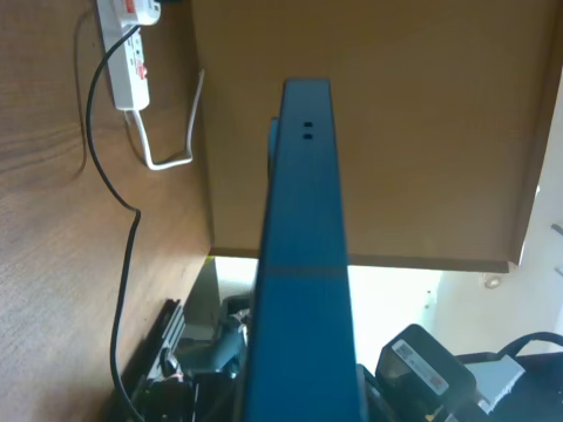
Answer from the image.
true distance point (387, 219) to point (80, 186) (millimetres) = 701
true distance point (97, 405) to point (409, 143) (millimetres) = 754
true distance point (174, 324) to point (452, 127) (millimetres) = 707
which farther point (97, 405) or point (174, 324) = point (174, 324)
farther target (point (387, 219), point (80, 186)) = point (387, 219)
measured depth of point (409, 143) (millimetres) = 859
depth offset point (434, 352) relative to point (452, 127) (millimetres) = -651
